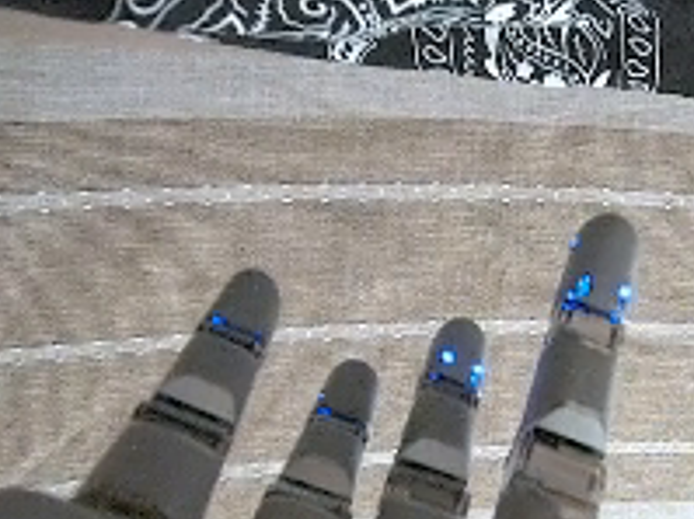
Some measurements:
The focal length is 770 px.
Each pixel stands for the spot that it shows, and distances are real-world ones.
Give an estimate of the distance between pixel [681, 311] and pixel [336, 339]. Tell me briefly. Between pixel [681, 311] and pixel [336, 339], the distance is 32.2 cm.
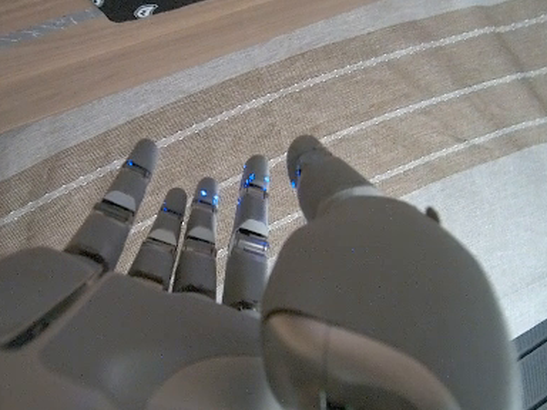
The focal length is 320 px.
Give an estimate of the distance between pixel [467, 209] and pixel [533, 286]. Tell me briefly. Between pixel [467, 209] and pixel [533, 286], the distance is 30.5 cm.
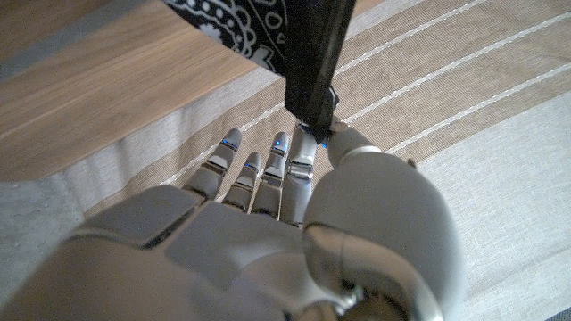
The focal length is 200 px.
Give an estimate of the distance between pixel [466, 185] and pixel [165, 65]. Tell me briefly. Between pixel [466, 185] and pixel [165, 65], the distance is 68.0 cm.
